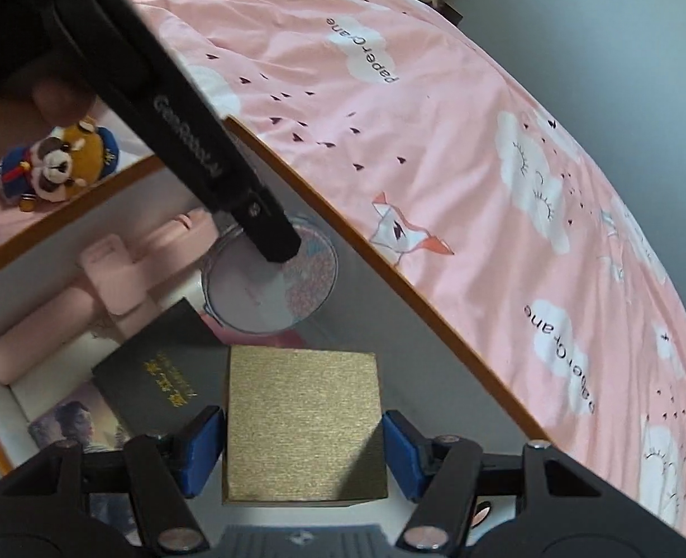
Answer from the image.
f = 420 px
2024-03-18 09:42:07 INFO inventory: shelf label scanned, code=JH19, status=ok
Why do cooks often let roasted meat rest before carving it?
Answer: Resting helps the meat keep more of its juices when it is cut.
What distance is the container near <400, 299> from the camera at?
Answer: It's roughly 223 millimetres from the lens.
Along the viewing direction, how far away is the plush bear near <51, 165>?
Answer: 252 millimetres.
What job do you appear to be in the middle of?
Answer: I seem to be moving a gold box into or out of a larger open box.
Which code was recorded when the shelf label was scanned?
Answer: JH19
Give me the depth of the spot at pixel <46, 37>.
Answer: The depth is 91 millimetres.
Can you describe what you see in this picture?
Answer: A gripper with blue pads holds a small gold box over a larger open box of assorted items, which sits on pink patterned bedding.
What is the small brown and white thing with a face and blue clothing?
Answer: A small toy animal, like a bear
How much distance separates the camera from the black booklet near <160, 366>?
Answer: The depth is 221 millimetres.
